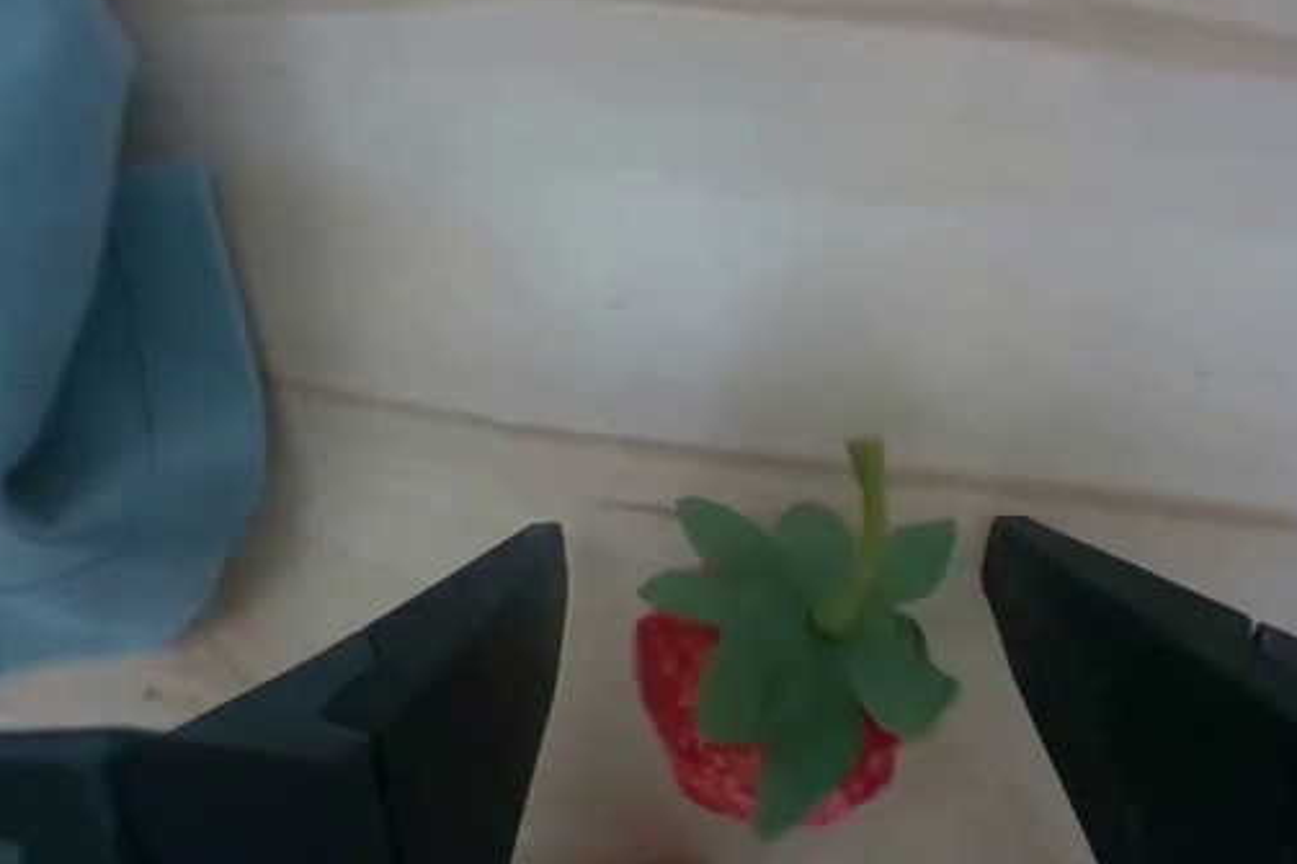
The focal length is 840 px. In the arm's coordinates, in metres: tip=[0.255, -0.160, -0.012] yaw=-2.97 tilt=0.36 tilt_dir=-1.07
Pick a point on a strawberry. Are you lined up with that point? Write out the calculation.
Strawberry: pixel (782, 669)
Spot straight below the gripper: (782, 551)
Offset right in the picture ≈ 0.001 m
Offset up in the picture ≈ -0.008 m
Picture right, in the arm's axes = (cos(yaw), sin(yaw)) = (cos(-2.97), sin(-2.97)) = (-0.985, -0.171)
Picture up, in the arm's axes = (-sin(yaw), cos(yaw)) = (0.171, -0.985)
Move = offset right × picture right + offset up × picture up = 0.001 × (-0.985, -0.171) + (-0.008) × (0.171, -0.985) = (-0.002, 0.008) m
New position = tip + move = (0.255, -0.160) + (-0.002, 0.008) = (0.253, -0.152) m
Distance to move = √((-0.002)² + 0.008²) = 0.008 m
Lined up (within 0.02 m)? 0.008 < 0.02, so yes
